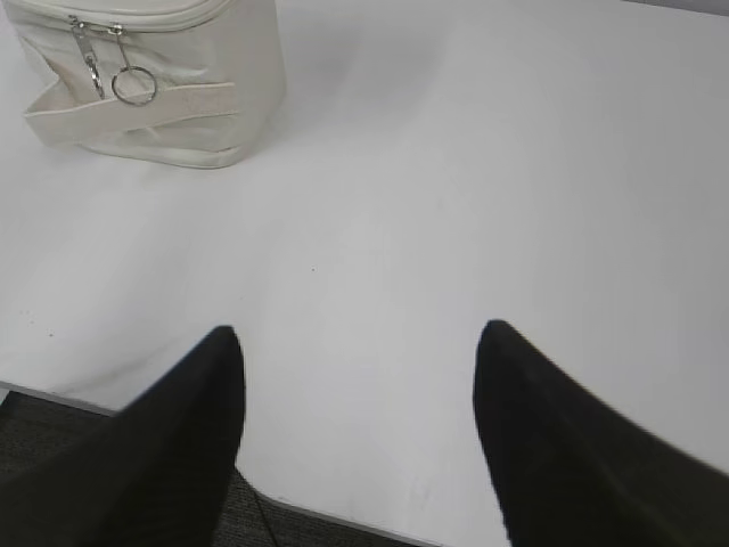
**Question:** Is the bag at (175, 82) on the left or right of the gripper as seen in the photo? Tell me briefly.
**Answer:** Should be left.

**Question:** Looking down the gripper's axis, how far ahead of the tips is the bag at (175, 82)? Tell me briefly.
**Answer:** 34.1 centimeters along the approach axis.

